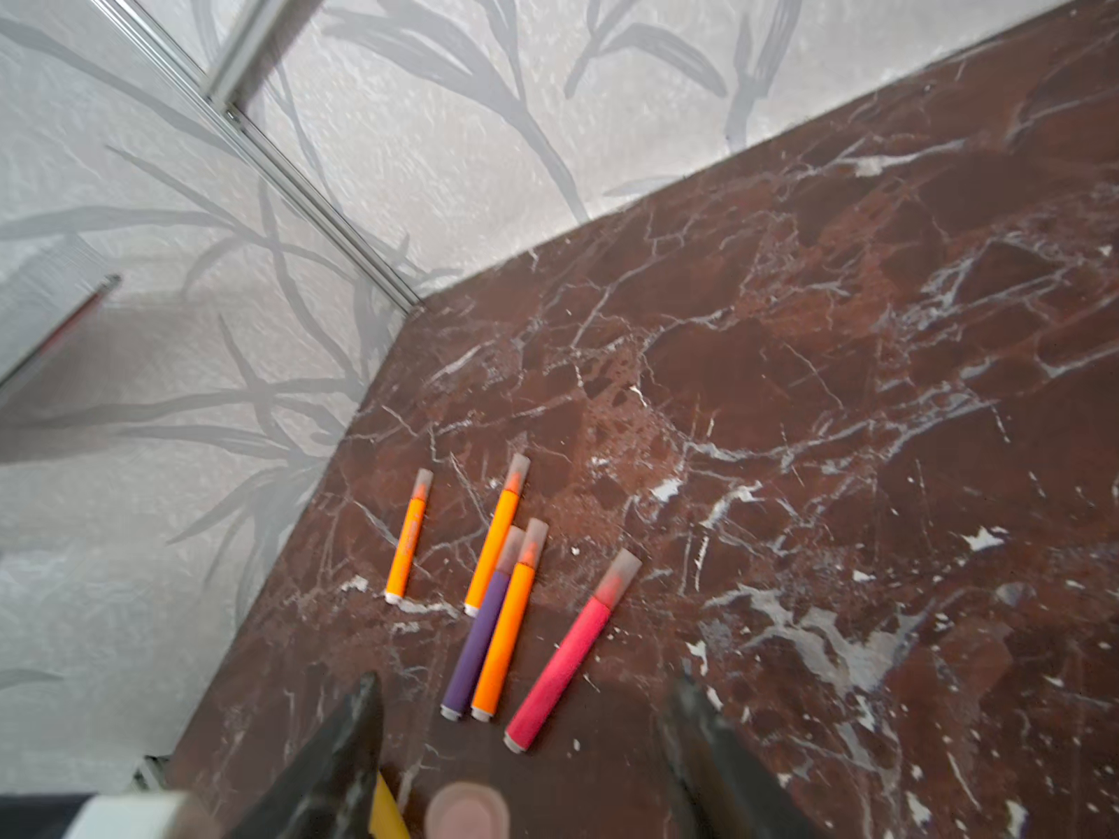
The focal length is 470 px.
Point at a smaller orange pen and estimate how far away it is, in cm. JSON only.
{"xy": [405, 549], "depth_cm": 45.8}
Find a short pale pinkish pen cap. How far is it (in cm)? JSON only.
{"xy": [624, 566], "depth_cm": 30.6}
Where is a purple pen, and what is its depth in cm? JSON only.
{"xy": [480, 636], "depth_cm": 34.7}
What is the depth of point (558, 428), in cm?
43.3
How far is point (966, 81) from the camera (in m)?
0.358
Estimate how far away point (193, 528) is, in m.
0.636
